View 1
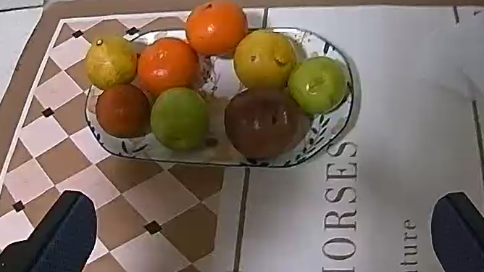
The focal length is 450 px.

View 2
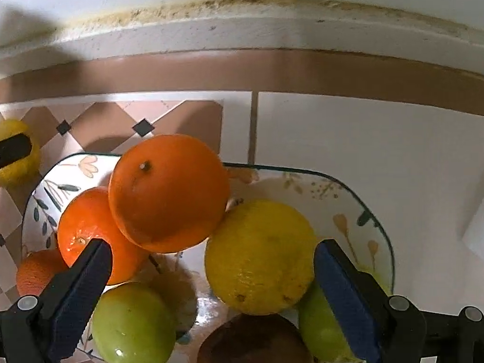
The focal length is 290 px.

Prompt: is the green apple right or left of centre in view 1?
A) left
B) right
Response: B

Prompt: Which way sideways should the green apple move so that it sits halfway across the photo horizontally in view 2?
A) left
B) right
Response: B

